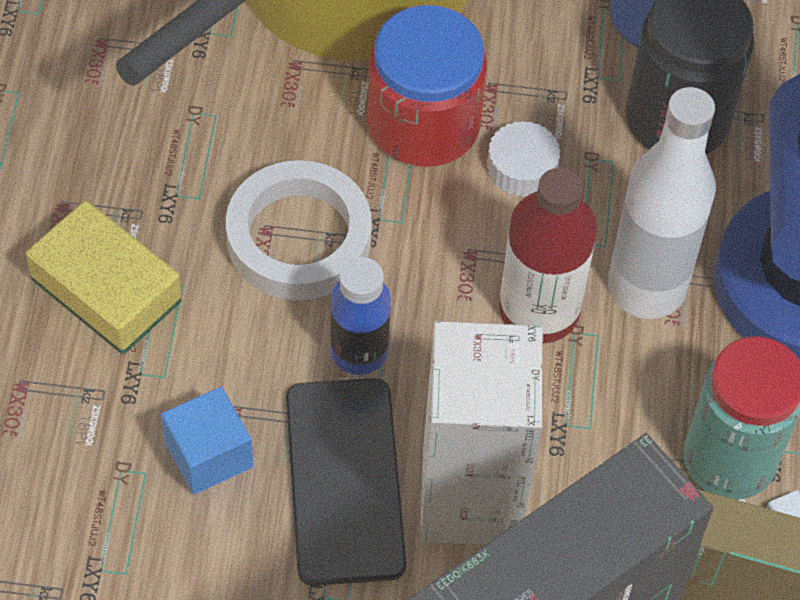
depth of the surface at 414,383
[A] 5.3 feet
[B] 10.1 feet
[A] 5.3 feet
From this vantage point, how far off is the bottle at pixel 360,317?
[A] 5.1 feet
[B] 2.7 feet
[A] 5.1 feet
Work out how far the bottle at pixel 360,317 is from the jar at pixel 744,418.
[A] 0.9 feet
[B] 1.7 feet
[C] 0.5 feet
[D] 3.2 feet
[A] 0.9 feet
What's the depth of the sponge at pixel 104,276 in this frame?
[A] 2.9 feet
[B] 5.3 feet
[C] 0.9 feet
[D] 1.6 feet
[B] 5.3 feet
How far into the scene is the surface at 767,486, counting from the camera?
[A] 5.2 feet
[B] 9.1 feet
[A] 5.2 feet
